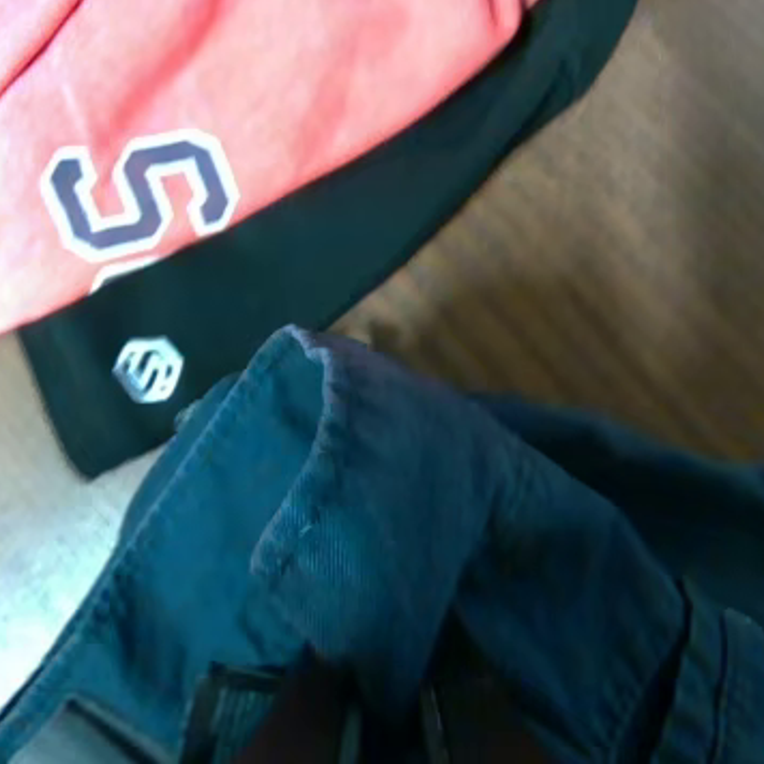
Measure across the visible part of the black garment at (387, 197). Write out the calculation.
True size ≈ 19.5 cm
Opposite edges: (50, 412), (608, 57)
Size in the image = sqrt((608 - 50)^2 + (412 - 57)^2) = 661 px
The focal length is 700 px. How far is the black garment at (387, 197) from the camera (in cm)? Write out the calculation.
Distance = focal length * true size / size in the image = 700 * 19.5 / 661 = 20.7 cm
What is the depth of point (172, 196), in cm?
20.0
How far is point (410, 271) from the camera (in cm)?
20.8
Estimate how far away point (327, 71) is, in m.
0.20
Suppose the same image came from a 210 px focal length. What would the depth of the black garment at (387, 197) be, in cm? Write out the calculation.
Distance = focal length * true size / size in the image = 210 * 19.5 / 661 = 6.2 cm
